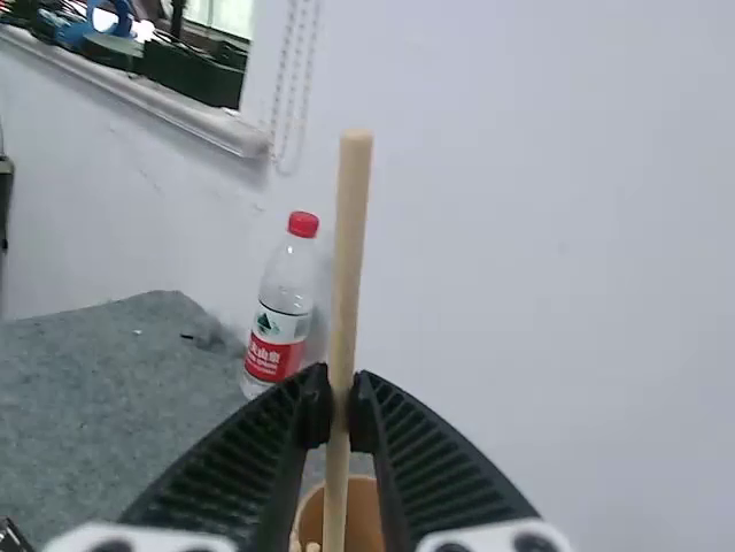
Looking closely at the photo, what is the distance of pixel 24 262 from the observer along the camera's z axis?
1.122 metres

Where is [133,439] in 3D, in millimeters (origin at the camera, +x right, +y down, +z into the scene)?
(-226, 167, 518)

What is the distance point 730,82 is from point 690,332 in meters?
0.194

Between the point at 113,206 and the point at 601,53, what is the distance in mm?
774

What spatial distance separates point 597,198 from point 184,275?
23.43 inches

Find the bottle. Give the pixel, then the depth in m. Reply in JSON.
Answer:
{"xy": [281, 312], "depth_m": 0.582}

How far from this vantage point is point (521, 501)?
0.083 meters

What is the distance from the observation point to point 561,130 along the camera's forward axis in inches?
18.18

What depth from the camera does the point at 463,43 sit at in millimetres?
502

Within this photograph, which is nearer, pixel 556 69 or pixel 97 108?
pixel 556 69

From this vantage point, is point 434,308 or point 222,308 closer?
point 434,308

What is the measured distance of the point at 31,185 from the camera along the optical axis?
3.458ft

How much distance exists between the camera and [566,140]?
1.508 ft

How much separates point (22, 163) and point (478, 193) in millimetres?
986

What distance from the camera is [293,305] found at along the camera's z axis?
23.01 inches

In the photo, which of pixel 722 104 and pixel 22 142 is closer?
pixel 722 104

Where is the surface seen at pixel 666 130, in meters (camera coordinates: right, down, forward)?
(0.242, -0.112, 0.416)

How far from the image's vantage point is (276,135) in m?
0.656
